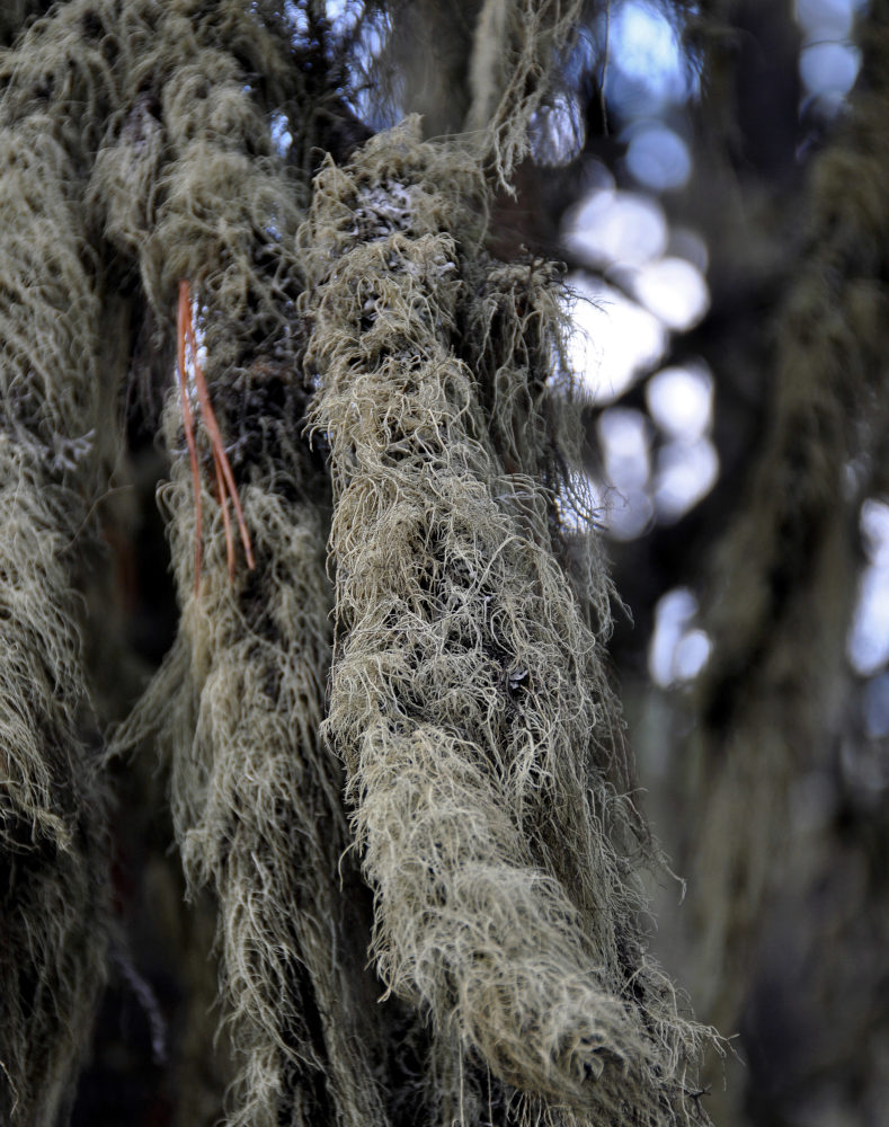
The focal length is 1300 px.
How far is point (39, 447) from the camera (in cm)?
62.3
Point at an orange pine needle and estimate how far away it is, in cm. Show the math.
Pixel: (214, 441)
Opposite edges: (180, 281), (232, 578)
Apparent size = √((232 - 180)² + (578 - 281)²) = 302 px
True size ≈ 14.0 cm
Distance = focal length × true size / apparent size = 1300 × 14.0 / 302 = 60.3 cm
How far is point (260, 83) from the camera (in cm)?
67.3
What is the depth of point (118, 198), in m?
0.643
